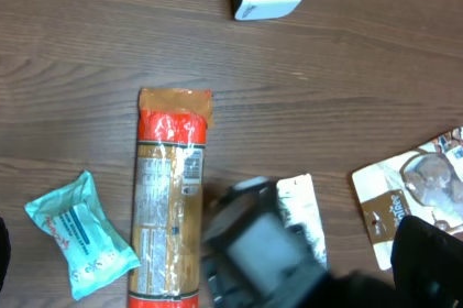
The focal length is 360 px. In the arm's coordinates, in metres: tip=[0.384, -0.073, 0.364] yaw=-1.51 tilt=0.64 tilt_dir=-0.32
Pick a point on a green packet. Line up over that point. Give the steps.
Green packet: at (66, 213)
Going straight down, the gripper lands at: (112, 173)
Error right in the image ≈ -0.051 m
Error up in the image ≈ -0.044 m
Image right, in the arm's axes = (cos(yaw), sin(yaw)) = (cos(-1.51), sin(-1.51)) = (0.061, -0.998)
Image up, in the arm's axes = (-sin(yaw), cos(yaw)) = (0.998, 0.061)
Move = error right * image right + error up * image up = -0.051 * (0.061, -0.998) + (-0.044) * (0.998, 0.061) = (-0.047, 0.048) m
Goal = tip + move = (0.384, -0.073) + (-0.047, 0.048) = (0.337, -0.025) m
Distance to move = sqrt((-0.047)^2 + 0.048^2) = 0.067 m
Already lined up (within 0.02 m)? 0.067 >= 0.02, so no
